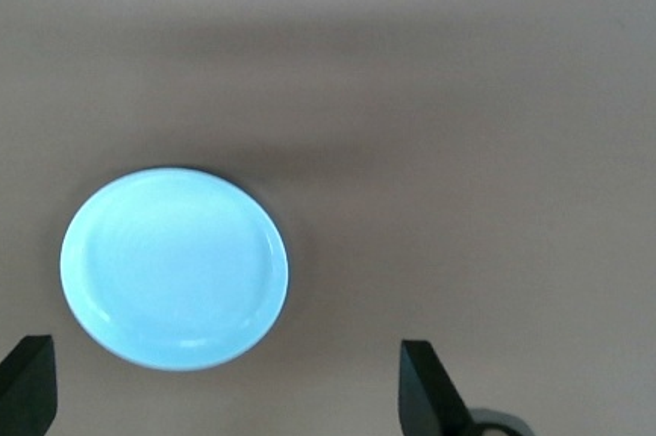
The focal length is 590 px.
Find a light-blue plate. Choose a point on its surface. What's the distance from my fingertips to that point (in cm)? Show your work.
Where the fingertips would meet: pixel (233, 354), depth ~ 16.4 cm
Light-blue plate: pixel (171, 261), depth ~ 49.1 cm
Forward = object depth - fingertip depth = 49.1 - 16.4 = 32.7 cm
Right of the fingertips ~ -7.3 cm
Down from the fingertips ~ 4.1 cm
Straight-line distance = sqrt(forward**2 + right**2 + down**2) = sqrt(32.7**2 + (-7.3)**2 + 4.1**2) = 33.8 cm
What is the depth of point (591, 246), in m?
0.493
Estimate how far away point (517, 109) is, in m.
0.456
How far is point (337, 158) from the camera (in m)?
0.467
